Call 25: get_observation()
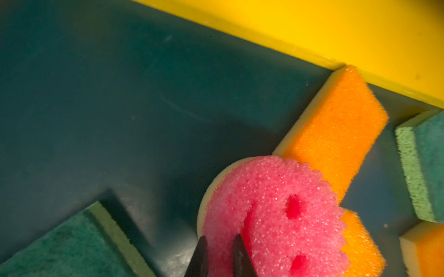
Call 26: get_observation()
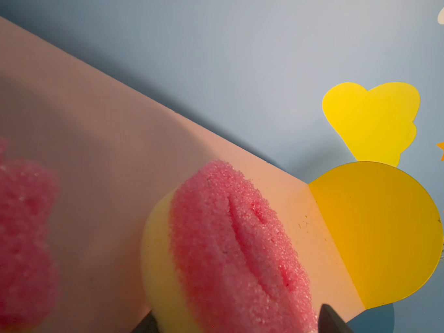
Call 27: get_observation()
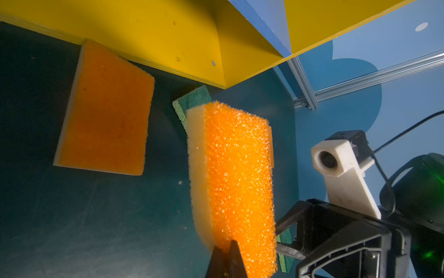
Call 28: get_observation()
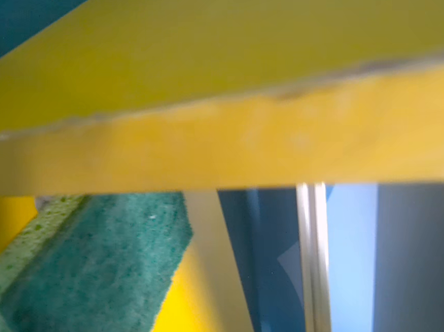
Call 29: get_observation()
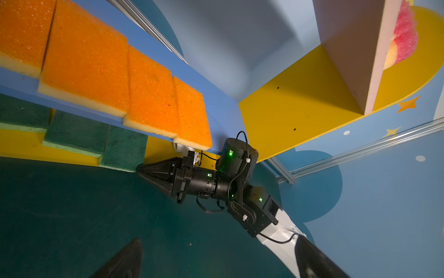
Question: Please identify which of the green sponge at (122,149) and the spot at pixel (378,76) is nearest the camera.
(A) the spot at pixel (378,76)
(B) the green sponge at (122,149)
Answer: (A)

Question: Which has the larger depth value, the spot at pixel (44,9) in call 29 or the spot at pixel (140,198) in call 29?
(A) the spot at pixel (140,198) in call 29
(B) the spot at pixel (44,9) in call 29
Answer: (A)

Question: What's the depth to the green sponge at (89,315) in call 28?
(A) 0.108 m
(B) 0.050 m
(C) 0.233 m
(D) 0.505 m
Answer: (A)

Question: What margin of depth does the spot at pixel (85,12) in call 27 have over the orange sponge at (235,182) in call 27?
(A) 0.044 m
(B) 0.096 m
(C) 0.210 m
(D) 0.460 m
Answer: (B)

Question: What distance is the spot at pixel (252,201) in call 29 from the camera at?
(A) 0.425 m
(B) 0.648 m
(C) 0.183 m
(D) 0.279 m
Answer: (D)

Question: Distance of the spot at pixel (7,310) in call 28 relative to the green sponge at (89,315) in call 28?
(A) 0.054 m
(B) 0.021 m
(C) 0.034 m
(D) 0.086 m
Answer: (C)

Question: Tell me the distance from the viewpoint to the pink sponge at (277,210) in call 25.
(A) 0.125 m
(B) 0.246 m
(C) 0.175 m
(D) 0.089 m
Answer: (D)

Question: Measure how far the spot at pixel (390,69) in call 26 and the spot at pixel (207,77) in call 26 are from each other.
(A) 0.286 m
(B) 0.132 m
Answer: (A)

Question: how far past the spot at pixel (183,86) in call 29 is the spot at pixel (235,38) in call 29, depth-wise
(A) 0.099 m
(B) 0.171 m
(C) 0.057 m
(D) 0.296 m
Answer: (B)

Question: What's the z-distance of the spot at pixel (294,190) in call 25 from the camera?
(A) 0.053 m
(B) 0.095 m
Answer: (B)

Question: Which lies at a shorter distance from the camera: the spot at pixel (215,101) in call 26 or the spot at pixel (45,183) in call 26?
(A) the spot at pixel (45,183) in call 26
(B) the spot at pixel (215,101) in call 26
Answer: (A)

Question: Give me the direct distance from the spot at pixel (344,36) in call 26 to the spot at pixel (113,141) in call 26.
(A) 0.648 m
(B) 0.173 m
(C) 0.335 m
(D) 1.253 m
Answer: (C)

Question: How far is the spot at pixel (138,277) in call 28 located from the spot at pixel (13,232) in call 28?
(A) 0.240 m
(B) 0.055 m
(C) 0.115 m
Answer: (B)

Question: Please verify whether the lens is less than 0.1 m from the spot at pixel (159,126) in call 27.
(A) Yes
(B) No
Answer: (B)

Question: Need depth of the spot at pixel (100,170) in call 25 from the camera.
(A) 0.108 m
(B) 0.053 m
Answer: (A)

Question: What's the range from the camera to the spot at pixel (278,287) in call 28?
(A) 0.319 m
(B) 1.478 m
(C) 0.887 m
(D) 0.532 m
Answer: (D)

